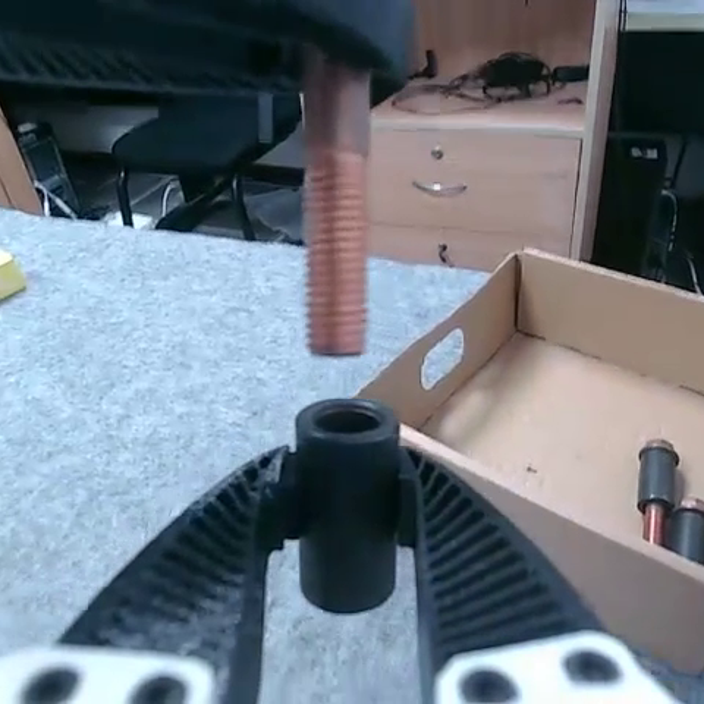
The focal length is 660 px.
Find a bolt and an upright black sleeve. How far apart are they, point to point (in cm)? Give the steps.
Bolt: at (333, 220), depth ≈ 10.9 cm
Upright black sleeve: at (348, 506), depth ≈ 12.3 cm
Offset across the image ≈ 5.0 cm
Depth offset = 12.3 - 10.9 = 1.4 cm
Total distance = √(offset across the image² + depth offset²) = √(5.0² + 1.4²) = 5.2 cm
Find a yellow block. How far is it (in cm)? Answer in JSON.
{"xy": [3, 277], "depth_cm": 57.2}
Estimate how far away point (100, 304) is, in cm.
54.2
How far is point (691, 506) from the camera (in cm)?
31.6
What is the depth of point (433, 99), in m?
1.233
